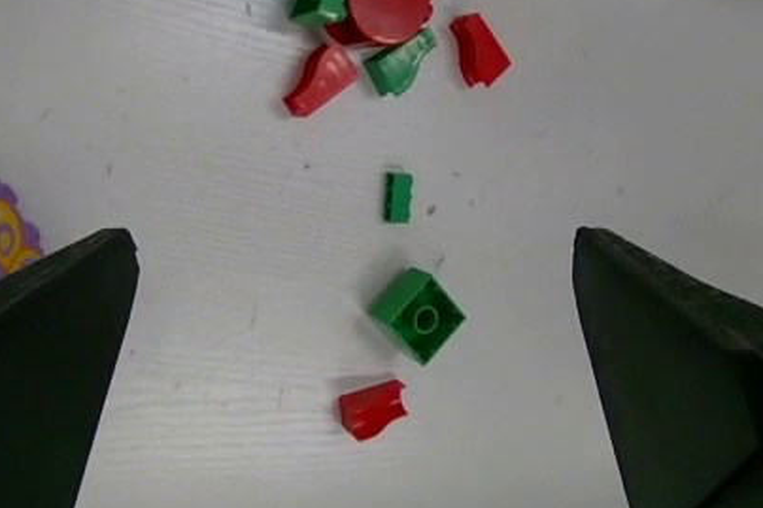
**If the screen darkens row by row starting at the top, which of the green cube at (416,312) or the green brick at (320,6) goes dark first?**
the green brick

**If this image were a map with north pointing down, which of the green brick at (320,6) or the green cube at (416,312) would lie further north?**
the green cube

